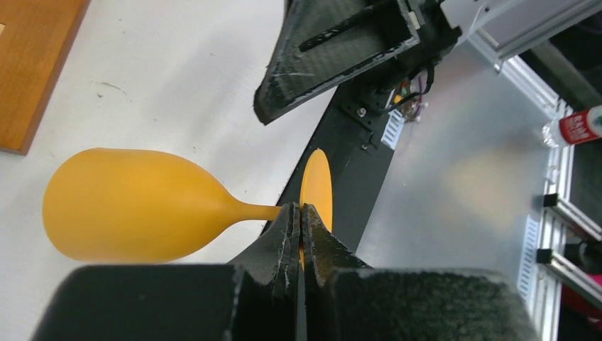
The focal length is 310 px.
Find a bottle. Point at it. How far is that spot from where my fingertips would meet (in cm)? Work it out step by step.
Where the fingertips would meet: at (302, 211), depth ≈ 14.9 cm
Bottle: at (576, 129), depth ≈ 63.2 cm
Ahead = object depth - fingertip depth = 63.2 - 14.9 = 48.3 cm
Right of the fingertips ≈ 56.5 cm
Down from the fingertips ≈ -11.0 cm
Straight-line distance = sqrt(ahead^2 + right^2 + down^2) = sqrt(48.3^2 + 56.5^2 + (-11.0)^2) = 75.1 cm
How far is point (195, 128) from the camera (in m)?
0.371
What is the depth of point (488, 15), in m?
0.387
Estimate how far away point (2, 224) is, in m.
0.279
